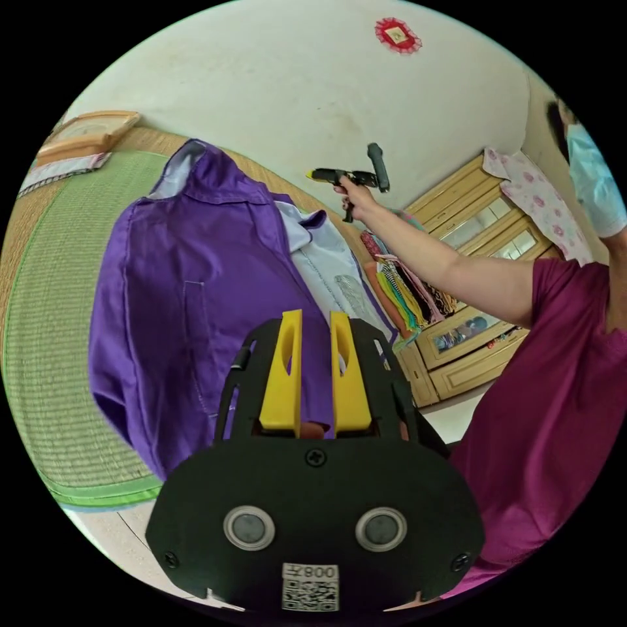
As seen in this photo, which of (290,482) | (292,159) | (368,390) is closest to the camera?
(290,482)

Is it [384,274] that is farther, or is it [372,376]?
[384,274]

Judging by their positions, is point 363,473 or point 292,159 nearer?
point 363,473

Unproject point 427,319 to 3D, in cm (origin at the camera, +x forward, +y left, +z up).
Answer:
(99.3, -67.8, 0.2)

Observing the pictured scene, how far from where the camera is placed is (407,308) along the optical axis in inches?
41.73

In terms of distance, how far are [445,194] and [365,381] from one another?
8.122ft

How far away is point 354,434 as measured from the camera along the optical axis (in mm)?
62

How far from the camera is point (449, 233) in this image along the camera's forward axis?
1.583m

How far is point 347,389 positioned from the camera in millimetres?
75

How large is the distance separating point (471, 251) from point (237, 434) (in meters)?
2.423

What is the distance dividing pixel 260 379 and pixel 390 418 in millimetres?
58

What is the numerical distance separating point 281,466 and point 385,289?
1185 mm

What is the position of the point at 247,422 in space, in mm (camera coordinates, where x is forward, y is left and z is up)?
(61, 26, -39)

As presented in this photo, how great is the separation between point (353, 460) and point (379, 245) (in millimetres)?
1727

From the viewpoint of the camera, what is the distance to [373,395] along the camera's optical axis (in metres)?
0.072

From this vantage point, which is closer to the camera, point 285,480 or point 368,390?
point 285,480

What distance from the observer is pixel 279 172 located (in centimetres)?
97.7

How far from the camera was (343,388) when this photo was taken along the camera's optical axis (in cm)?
7.5

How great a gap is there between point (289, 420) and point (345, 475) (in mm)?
29

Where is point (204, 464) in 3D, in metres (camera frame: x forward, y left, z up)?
(0.041, 0.036, -0.046)

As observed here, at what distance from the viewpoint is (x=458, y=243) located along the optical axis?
5.152ft

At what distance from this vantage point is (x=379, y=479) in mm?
40

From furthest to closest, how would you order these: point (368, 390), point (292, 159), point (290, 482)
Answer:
point (292, 159) > point (368, 390) > point (290, 482)
